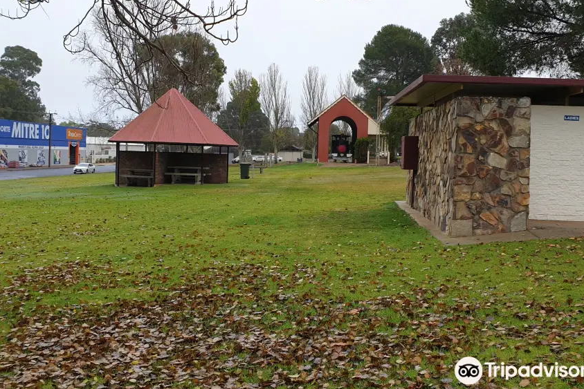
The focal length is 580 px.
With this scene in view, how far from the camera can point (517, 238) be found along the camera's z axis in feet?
35.3

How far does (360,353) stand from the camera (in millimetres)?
5642

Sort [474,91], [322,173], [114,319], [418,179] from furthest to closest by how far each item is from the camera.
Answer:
1. [322,173]
2. [418,179]
3. [474,91]
4. [114,319]

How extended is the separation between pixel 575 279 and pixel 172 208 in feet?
44.5

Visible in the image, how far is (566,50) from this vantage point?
1877cm

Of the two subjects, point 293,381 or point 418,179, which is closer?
point 293,381

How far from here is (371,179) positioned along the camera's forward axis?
30389 millimetres

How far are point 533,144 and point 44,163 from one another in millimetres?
71368

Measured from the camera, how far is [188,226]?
1490cm

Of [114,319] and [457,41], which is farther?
[457,41]

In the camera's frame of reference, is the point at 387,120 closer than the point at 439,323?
No

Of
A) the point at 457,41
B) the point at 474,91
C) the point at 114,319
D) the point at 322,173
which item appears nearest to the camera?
the point at 114,319

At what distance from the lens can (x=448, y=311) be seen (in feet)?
22.0

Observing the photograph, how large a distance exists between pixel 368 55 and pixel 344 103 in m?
15.9

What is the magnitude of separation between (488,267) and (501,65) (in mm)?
12962

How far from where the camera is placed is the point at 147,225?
15062 mm

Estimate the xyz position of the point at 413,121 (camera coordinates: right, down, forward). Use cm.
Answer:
(339, -203, 1616)

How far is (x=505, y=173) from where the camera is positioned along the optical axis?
1114 cm

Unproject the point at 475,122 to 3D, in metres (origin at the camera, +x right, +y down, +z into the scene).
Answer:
(3.52, -1.38, 11.08)

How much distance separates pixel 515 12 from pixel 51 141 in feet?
220

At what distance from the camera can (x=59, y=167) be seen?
7191 centimetres

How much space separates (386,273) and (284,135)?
2448 inches

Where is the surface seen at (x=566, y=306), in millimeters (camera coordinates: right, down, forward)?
(3105, 1269, 6530)
